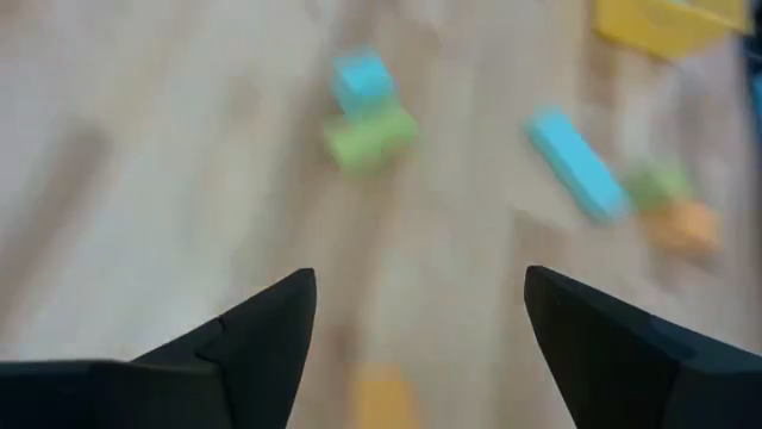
As seen from the wrist camera, should the cyan cube at <363, 82> be pushed left or right so that it lines up with the gripper? -> right
Assume the gripper stays where it is. Does the block at <578, 166> need to move right to align with it? (yes/no) -> No
To get the cyan cube at <363, 82> onto the block at <578, 166>, is the required image direction down or up? -> down
Does pushing the gripper 3 inches ahead make its fingertips undershoot the cyan cube at <363, 82>? (yes/no) -> Yes
